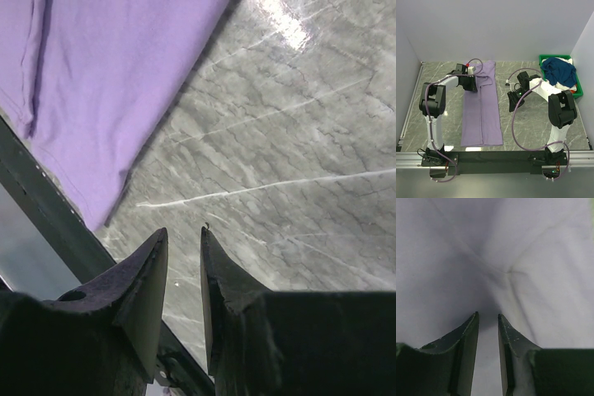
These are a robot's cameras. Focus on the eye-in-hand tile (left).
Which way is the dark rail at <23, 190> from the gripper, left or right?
Left.
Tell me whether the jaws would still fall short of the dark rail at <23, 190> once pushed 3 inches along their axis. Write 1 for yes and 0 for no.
1
